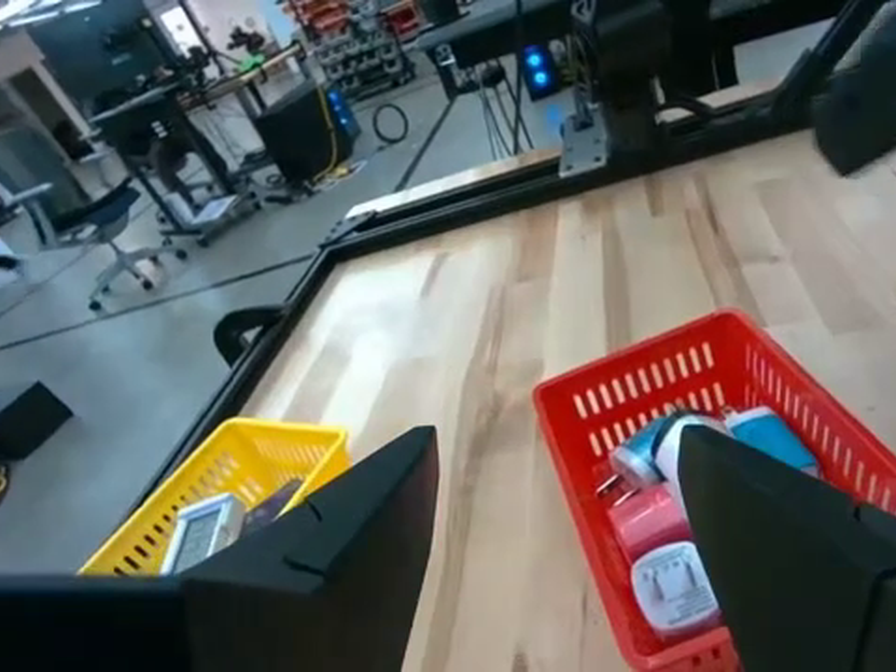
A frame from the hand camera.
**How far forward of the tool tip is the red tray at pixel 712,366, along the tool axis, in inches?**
7.7 inches

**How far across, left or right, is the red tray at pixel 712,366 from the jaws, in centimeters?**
9.6 centimeters to the right

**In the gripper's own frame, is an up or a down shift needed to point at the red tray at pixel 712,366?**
down

